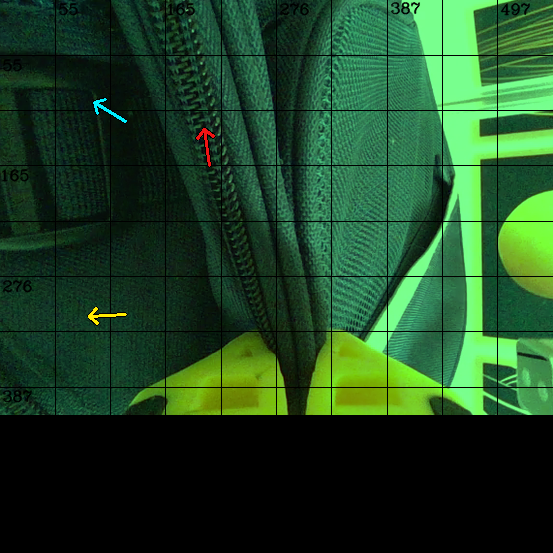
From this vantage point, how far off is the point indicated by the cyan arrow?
Approximately 8.1 cm.
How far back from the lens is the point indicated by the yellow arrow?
Approximately 8.9 cm.
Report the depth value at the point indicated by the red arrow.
Approximately 7.0 cm.
